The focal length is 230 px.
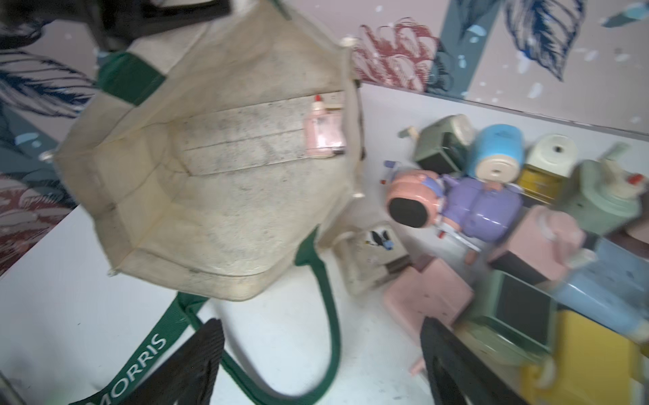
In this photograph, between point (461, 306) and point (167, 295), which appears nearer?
point (461, 306)

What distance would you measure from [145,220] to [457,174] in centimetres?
43.9

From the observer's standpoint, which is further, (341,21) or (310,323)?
(341,21)

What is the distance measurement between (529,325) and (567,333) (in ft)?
0.21

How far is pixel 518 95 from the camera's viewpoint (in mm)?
459

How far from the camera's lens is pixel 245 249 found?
334 mm

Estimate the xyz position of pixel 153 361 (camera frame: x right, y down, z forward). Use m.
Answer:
(-0.213, 0.189, 0.285)

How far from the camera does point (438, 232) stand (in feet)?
1.11

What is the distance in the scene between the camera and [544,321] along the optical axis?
205 millimetres

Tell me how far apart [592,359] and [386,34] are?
0.56m

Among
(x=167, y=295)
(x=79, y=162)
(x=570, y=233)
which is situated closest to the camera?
(x=79, y=162)

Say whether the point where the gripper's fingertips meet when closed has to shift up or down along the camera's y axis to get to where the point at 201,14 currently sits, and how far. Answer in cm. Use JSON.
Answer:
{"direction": "up", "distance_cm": 19.9}

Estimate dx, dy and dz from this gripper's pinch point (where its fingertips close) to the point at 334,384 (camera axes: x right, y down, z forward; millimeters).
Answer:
(13, 145, 164)

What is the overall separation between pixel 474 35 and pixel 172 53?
0.51 metres

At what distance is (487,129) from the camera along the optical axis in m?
0.33

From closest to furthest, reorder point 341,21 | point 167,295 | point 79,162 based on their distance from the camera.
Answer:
point 79,162 < point 167,295 < point 341,21

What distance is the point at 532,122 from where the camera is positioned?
0.43 metres

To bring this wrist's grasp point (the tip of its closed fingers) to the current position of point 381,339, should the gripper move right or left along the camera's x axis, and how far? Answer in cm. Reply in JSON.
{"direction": "right", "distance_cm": 7.2}

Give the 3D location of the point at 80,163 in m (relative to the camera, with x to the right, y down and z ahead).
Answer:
(-0.223, -0.032, 0.210)

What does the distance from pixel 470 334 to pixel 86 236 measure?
23.06 inches

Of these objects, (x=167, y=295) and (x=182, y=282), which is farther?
(x=167, y=295)

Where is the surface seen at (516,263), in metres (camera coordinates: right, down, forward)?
(0.221, 0.067, 0.259)

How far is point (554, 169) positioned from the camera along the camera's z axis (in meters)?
0.30

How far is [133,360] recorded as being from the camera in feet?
0.93

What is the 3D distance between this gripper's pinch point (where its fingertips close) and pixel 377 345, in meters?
0.22

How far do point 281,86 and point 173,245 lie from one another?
0.868 feet

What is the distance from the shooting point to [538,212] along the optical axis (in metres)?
0.27
